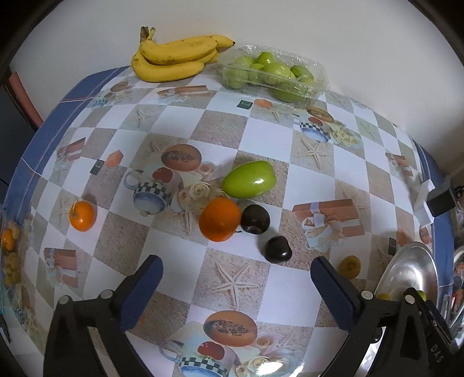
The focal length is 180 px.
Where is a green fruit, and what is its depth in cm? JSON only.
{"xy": [250, 179], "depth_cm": 16.6}
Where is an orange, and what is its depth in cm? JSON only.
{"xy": [219, 220], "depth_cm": 14.6}
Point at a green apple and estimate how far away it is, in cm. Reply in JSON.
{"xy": [266, 58], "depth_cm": 25.6}
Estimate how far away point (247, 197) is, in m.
0.177
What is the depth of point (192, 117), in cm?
23.2
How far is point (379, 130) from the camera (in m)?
0.260
